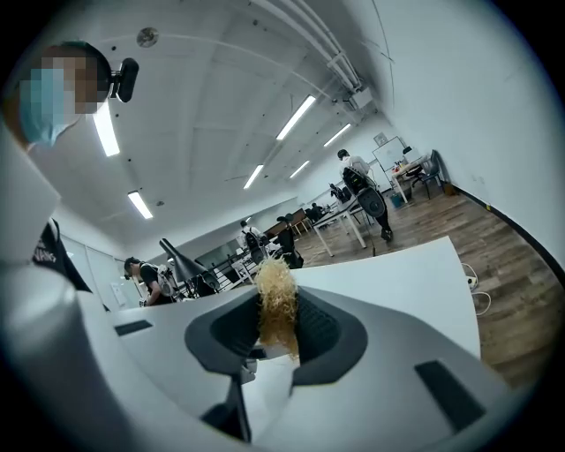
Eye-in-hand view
How much farther the spot at 234,172 is than the spot at 297,260 from the camera: 280 cm.
Seen from the camera, the spot at 365,141 lies at a depth of 451 cm.
The camera is separated from the spot at 240,103 by 236 cm.
The range from the camera to the spot at 366,244 is 222 cm.
The range from the camera to the spot at 192,154 is 299 cm.
Measured point to point, the spot at 366,244 and the spot at 365,141 are 483 cm apart.
Looking through the camera, the spot at 298,132 is about 422 cm away.
The spot at 297,260 lies at a distance from the spot at 240,103 of about 352 cm.
